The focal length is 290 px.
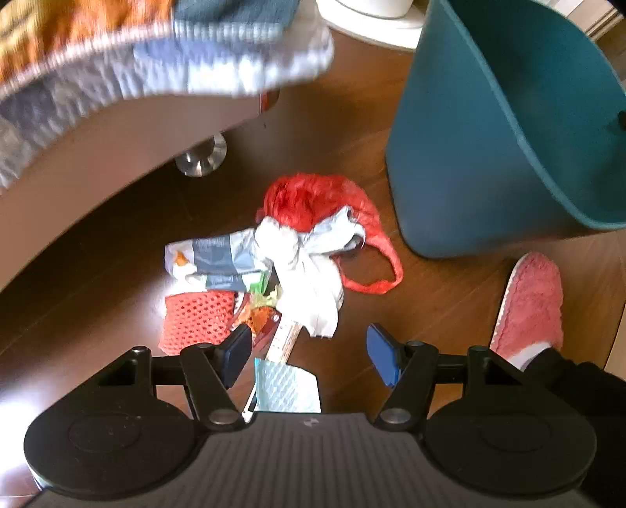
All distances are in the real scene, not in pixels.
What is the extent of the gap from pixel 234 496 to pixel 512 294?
0.452 meters

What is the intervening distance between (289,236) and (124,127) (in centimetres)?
19.2

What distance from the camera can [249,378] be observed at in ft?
1.117

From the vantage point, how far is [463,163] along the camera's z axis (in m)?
0.178

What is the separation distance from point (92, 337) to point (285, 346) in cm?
26.9

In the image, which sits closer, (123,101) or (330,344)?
(123,101)

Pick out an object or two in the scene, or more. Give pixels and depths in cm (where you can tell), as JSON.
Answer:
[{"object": "crumpled white tissue", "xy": [309, 274], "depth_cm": 32.1}, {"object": "metal bed leg", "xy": [202, 154], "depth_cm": 33.9}, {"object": "orange net", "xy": [195, 321]}, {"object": "red plastic bag", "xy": [313, 199], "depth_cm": 32.0}, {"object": "grey-blue wrapper", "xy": [211, 258], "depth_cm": 28.7}, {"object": "pale blue packet", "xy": [286, 387], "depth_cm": 32.1}]

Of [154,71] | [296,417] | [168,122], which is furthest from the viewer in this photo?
[168,122]

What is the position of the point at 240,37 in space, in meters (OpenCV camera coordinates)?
(-0.027, -0.082, 0.083)

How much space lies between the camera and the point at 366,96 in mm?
385

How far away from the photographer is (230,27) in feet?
0.255

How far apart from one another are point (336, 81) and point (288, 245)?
0.883 feet

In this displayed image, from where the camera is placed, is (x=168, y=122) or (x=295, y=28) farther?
(x=168, y=122)

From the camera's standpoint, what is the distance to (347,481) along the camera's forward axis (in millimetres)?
42

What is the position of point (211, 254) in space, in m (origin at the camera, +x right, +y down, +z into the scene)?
(-0.102, -0.008, 0.288)

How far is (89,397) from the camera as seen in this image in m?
0.055

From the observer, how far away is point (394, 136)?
314 millimetres

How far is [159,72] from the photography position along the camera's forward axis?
94mm
